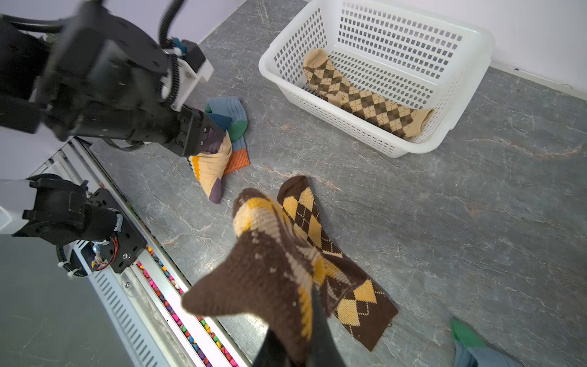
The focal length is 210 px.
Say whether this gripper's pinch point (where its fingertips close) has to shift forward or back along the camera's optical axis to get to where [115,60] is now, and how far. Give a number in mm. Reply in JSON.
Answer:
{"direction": "forward", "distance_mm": 83}

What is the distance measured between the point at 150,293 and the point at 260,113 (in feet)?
1.327

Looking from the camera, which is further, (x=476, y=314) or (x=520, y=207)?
(x=520, y=207)

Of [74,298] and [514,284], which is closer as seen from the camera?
[514,284]

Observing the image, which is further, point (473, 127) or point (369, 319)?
point (473, 127)

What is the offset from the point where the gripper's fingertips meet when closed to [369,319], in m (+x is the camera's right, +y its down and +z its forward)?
(0.112, 0.148, 0.215)

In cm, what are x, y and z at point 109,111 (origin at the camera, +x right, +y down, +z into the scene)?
(-17.8, -6.0, 19.7)

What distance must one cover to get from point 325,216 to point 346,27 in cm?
40.4

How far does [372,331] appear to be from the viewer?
1.001ft

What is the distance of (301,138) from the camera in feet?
1.468

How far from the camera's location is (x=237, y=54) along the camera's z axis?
1.908 ft

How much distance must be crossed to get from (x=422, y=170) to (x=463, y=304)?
205 mm

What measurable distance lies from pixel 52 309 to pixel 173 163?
335 millimetres

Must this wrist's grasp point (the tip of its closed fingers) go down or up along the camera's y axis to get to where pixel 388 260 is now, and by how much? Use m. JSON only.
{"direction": "down", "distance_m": 0.075}

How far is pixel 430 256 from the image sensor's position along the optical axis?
1.089 feet

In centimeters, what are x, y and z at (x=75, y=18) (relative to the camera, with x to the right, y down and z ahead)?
(-17.8, -12.0, 16.6)

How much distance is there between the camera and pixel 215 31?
0.638 metres

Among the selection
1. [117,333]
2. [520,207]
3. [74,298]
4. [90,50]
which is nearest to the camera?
[90,50]

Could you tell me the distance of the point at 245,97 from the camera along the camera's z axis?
1.690 feet

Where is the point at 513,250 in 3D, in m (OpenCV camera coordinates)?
(0.338, 0.105, 0.318)

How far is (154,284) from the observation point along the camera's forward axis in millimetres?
389

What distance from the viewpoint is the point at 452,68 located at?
0.387m

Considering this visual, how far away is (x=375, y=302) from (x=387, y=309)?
18 mm

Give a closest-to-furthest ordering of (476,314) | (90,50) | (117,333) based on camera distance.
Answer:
(90,50)
(476,314)
(117,333)

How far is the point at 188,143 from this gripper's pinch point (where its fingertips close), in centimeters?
26.9

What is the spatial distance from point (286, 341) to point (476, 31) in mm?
493

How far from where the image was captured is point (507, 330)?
0.287m
